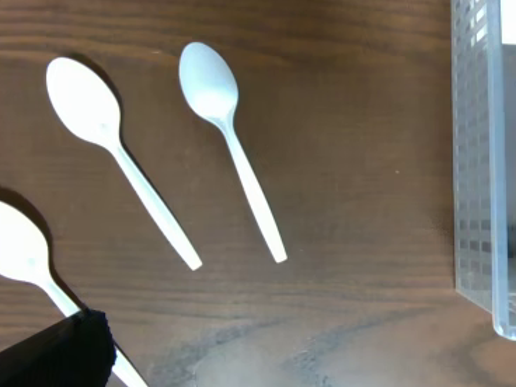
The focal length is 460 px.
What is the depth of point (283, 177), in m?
0.325
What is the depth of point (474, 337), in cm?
32.7
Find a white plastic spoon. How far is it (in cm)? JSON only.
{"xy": [86, 105], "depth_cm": 30.7}
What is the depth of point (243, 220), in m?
0.319
